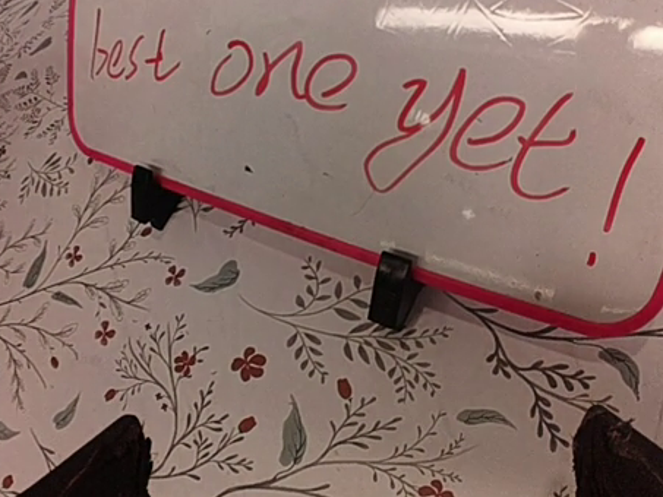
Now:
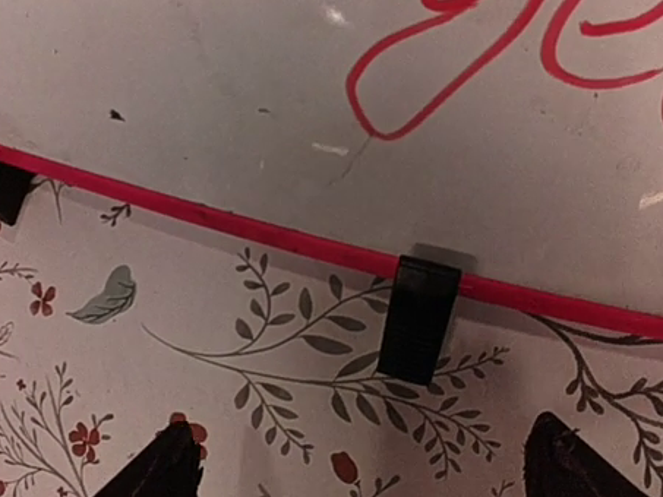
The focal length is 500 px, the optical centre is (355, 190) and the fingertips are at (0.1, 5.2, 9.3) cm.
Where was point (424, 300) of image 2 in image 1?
[392, 279]
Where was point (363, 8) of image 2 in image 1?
[373, 128]
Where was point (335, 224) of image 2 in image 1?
[354, 235]
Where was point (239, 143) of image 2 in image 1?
[311, 190]
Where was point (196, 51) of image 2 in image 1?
[295, 141]
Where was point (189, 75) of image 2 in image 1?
[290, 152]
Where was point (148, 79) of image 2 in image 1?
[268, 152]
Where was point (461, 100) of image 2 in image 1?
[414, 174]
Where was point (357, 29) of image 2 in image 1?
[370, 138]
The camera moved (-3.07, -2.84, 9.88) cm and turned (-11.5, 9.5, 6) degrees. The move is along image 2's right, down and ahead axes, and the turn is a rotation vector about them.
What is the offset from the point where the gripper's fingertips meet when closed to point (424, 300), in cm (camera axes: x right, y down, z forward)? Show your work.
In image 1: (392, 279)
Lens distortion: small
Without the rotation = (392, 279) rotated by (11.5, -9.5, -6) degrees = (313, 178)
Parallax in y = 178 - 300 = -122 px
Pixels from centre = 178 - 190 = -12 px
Depth = (focal length · move down - pixels from centre · move ahead) / parallax = (500 · (-2.84) - (-12) · 9.88) / (-122) = (-1420 - (-118.56)) / (-122) = -1301.44 / (-122) = 10.7 cm
Right of the camera = (x - centre x) · depth / focal length = (424 - 355) · 10.7 / 500 = 1.5 cm
Down from the camera = (y - centre y) · depth / focal length = (300 - 190) · 10.7 / 500 = 2.4 cm
From the fingertips = (right, down, depth) - fingertips = (1.5, 2.4, 10.7) - (0.1, 5.2, 9.3) = (1.4, -2.8, 1.4) cm
Would closing now pinch that exact spot? no
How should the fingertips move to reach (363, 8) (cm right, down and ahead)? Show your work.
In image 1: (373, 128)
Lens distortion: small
Without the rotation = (373, 128) rotated by (11.5, -9.5, -6) degrees = (276, 24)
Parallax in x = 276 - 363 = -87 px
Pixels from centre = 276 - 355 = -79 px
Depth = (focal length · move right - pixels from centre · move ahead) / parallax = (500 · (-3.07) - (-79) · 9.88) / (-87) = (-1535 - (-780.52)) / (-87) = -754.48 / (-87) = 8.7 cm
Right of the camera = (x - centre x) · depth / focal length = (363 - 355) · 8.7 / 500 = 0.1 cm
Down from the camera = (y - centre y) · depth / focal length = (8 - 190) · 8.7 / 500 = -3.2 cm
From the fingertips = (right, down, depth) - fingertips = (0.1, -3.2, 8.7) - (0.1, 5.2, 9.3) = (0.0, -8.4, -0.6) cm
Would closing now pinch that exact spot? no
